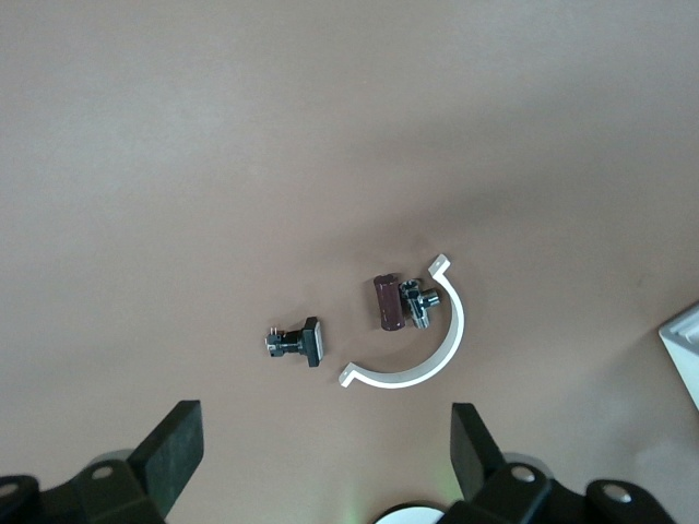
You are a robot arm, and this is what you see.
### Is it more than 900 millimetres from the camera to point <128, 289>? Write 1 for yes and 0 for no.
0

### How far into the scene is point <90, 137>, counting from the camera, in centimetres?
Roughly 41.9 centimetres from the viewpoint.

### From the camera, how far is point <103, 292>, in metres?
0.468 metres or so.

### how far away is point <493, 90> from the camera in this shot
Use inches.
Its depth is about 17.6 inches.

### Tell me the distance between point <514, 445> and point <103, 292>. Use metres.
The distance is about 0.574 metres.

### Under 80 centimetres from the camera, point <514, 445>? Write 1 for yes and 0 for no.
1

